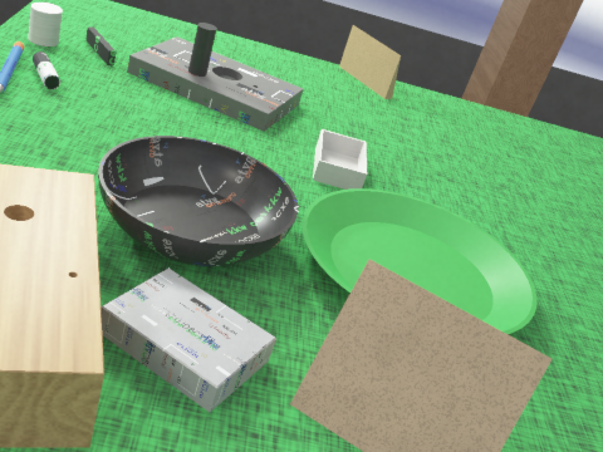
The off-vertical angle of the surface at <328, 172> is 0°.
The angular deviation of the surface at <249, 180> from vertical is 29°.
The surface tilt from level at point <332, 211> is 33°.
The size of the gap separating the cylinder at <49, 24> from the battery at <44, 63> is 5 cm.
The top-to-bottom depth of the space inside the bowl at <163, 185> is 3 cm.
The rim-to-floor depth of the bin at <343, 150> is 2 cm.
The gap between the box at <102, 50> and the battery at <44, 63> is 6 cm.
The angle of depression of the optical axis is 30°.
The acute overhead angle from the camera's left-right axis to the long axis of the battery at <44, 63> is 62°.
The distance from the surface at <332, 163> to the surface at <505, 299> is 18 cm.
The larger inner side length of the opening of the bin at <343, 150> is 6 cm.
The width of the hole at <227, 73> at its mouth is 3 cm.
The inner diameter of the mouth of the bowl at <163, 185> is 13 cm.
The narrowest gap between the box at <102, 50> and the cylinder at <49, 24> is 3 cm.
